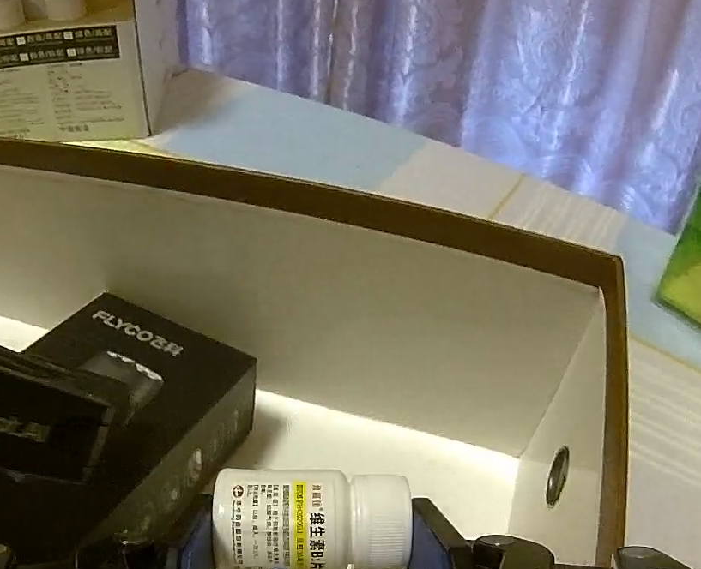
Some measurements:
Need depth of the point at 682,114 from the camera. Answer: 41.7 in
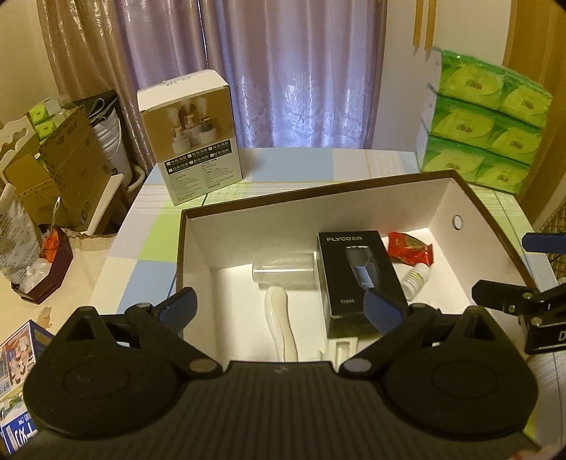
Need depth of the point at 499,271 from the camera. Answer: 8.9 in
